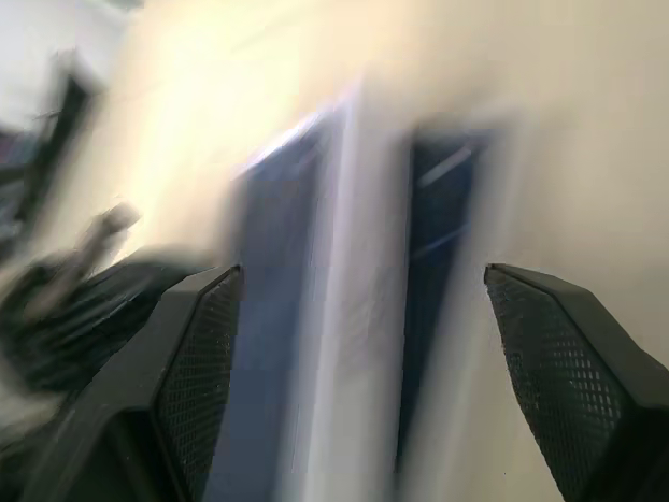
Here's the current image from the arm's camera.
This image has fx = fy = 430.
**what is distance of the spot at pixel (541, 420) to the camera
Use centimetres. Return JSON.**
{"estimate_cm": 7.7}

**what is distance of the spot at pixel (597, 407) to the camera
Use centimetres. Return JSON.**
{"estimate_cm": 6.3}

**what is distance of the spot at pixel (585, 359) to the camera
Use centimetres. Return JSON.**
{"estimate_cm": 6.5}

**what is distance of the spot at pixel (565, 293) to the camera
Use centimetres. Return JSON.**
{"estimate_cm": 7.6}

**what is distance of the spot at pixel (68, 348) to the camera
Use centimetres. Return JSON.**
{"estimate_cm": 16.5}

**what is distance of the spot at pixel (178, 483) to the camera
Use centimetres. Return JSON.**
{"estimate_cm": 6.2}

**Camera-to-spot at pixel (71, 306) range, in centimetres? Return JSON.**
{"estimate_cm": 16.4}

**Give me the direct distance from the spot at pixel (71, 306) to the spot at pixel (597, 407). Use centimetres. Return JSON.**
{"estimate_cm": 17.5}

